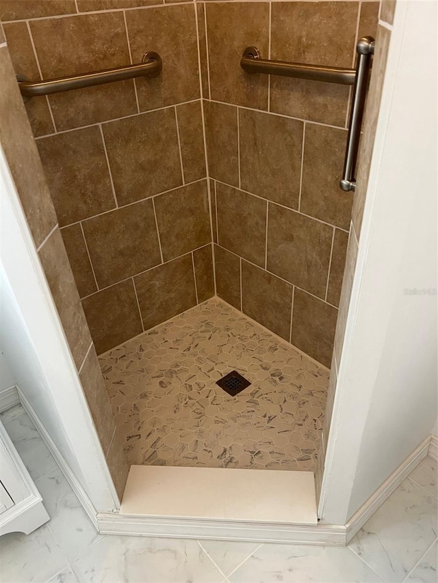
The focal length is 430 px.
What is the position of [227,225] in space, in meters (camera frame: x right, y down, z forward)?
(0.04, -0.28, 1.81)

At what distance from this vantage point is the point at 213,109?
160 cm

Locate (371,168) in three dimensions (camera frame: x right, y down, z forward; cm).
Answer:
(21, -17, 60)

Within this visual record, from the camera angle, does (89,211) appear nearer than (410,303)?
No

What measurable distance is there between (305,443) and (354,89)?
1051 mm

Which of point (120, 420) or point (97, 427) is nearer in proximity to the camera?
point (97, 427)

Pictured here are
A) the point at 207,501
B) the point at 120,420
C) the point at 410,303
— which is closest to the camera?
the point at 410,303

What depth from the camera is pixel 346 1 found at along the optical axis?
41.7 inches

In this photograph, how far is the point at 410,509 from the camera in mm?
1269

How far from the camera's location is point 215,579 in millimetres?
1144

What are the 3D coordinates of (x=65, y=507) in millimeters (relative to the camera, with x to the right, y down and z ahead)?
(-466, 655, 1315)

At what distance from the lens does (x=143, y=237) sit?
5.60 ft

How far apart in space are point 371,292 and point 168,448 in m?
0.98

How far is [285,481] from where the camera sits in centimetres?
124

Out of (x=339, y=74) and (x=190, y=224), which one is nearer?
(x=339, y=74)

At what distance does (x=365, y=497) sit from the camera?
3.92 feet

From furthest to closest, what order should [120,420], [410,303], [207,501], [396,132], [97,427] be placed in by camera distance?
[120,420], [207,501], [97,427], [410,303], [396,132]

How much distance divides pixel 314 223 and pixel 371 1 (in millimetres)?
626

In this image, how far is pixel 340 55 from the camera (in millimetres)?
1132

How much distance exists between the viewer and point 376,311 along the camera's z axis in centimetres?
73

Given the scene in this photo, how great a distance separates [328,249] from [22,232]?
101cm

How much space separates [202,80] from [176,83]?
11 centimetres

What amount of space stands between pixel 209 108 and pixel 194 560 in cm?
148
